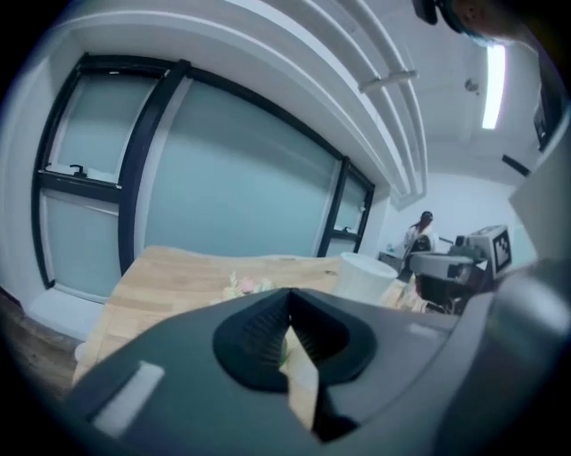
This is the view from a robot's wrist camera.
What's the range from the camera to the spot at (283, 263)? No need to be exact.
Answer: 709 mm
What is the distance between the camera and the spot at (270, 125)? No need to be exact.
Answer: 915 mm
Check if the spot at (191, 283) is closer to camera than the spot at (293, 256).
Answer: Yes
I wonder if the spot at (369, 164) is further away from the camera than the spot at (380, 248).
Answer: No
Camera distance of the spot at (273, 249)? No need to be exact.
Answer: 1196 mm
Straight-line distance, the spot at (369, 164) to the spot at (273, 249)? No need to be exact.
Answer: 1442 mm
